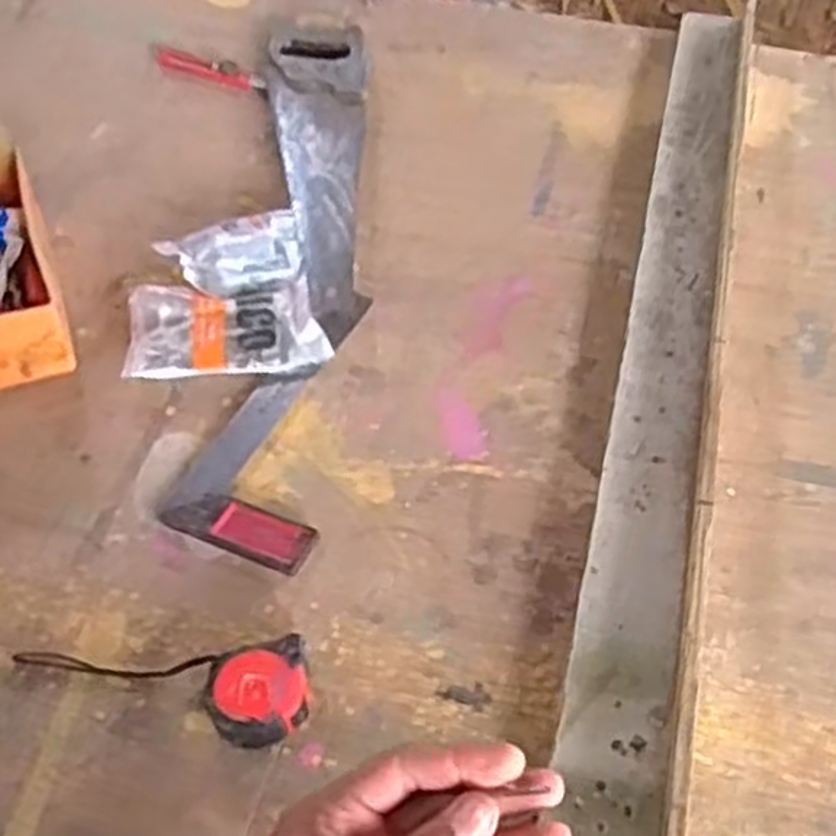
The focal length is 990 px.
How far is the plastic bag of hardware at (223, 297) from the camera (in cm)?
93.6
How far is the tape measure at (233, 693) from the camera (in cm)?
67.8
